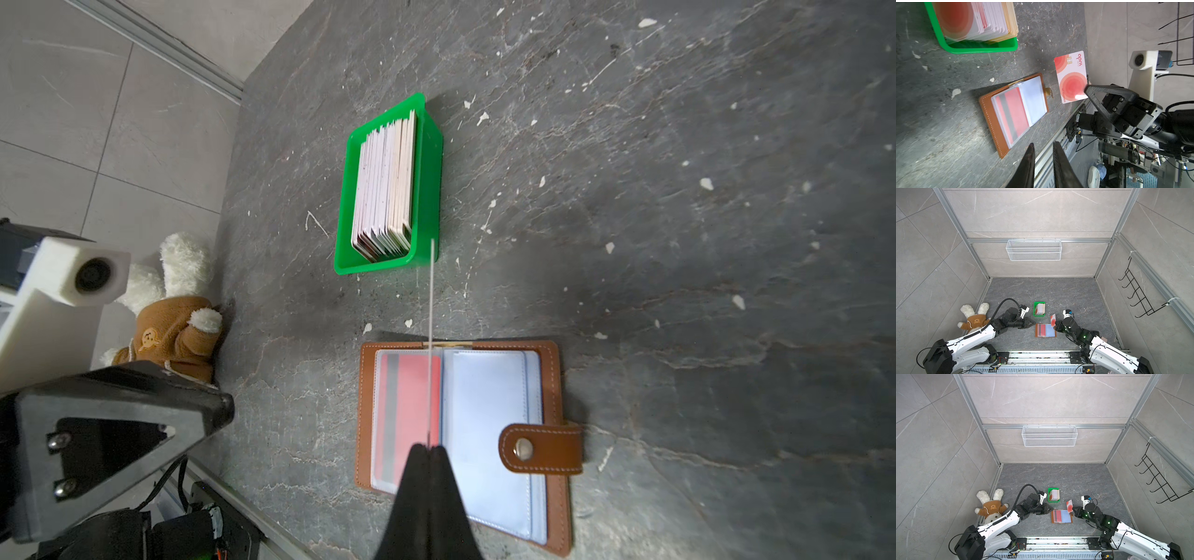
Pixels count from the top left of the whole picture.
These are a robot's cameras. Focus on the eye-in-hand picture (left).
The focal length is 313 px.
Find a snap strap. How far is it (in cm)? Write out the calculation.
Pixel: (540, 448)
Edges: (498, 447), (583, 450)
Apparent size = sqrt((583 - 498)**2 + (450 - 447)**2) = 85 px
True size ~ 4.5 cm
Depth = focal length * true size / apparent size = 313 * 4.5 / 85 = 16.6 cm
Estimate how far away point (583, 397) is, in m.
0.174
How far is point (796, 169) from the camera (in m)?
0.140
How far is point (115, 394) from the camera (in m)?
0.163
